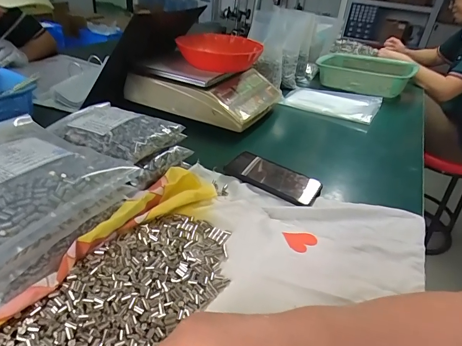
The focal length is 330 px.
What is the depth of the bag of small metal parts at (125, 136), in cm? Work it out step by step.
Opposite edges: (47, 127), (186, 135)
Actual size across the line of sight ≈ 21.9 cm
Size in the image = √((186 − 47)² + (135 − 127)²) = 139 px
Distance from the camera = focal length × actual size ÷ size in the image = 330 × 21.9 ÷ 139 = 52.0 cm
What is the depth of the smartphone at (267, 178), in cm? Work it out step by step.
Opposite edges: (230, 161), (318, 196)
Actual size across the line of sight ≈ 16.6 cm
Size in the image = √((318 − 230)² + (196 − 161)²) = 95 px
Distance from the camera = focal length × actual size ÷ size in the image = 330 × 16.6 ÷ 95 = 57.7 cm
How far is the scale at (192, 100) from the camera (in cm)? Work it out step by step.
Opposite edges: (134, 68), (272, 106)
Actual size across the line of sight ≈ 36.2 cm
Size in the image = √((272 − 134)² + (106 − 68)²) = 143 px
Distance from the camera = focal length × actual size ÷ size in the image = 330 × 36.2 ÷ 143 = 83.5 cm
